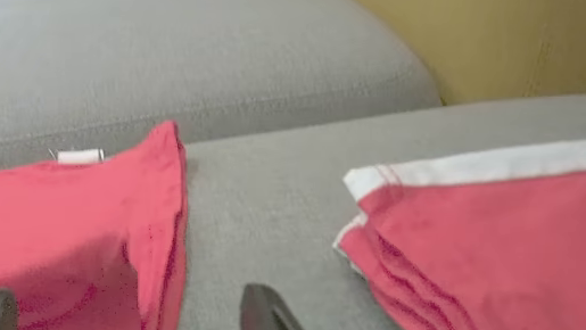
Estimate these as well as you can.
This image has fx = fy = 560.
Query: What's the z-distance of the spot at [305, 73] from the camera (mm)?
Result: The spot at [305, 73] sits about 535 millimeters away.
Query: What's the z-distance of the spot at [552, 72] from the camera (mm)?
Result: The spot at [552, 72] sits about 532 millimeters away.
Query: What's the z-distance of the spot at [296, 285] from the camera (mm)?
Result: The spot at [296, 285] sits about 222 millimeters away.
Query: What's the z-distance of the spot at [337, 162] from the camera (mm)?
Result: The spot at [337, 162] sits about 328 millimeters away.
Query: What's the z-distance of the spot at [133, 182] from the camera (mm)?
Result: The spot at [133, 182] sits about 294 millimeters away.
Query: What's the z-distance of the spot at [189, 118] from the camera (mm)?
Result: The spot at [189, 118] sits about 498 millimeters away.
